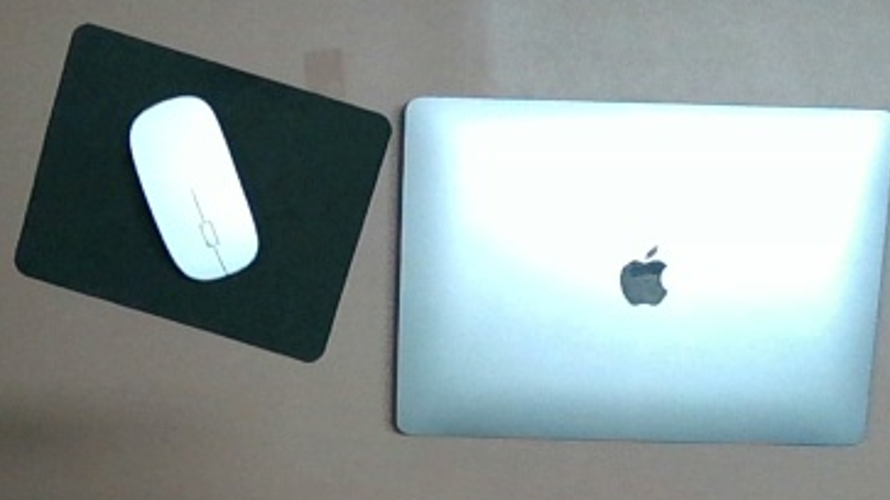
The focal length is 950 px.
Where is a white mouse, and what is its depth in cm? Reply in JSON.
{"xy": [182, 155], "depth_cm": 57.5}
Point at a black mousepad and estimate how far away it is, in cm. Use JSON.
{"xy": [307, 153], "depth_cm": 59.4}
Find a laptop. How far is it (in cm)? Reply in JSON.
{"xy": [623, 270], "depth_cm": 59.4}
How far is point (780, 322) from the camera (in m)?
0.596
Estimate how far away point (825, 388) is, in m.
0.602
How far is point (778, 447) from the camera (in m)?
0.614
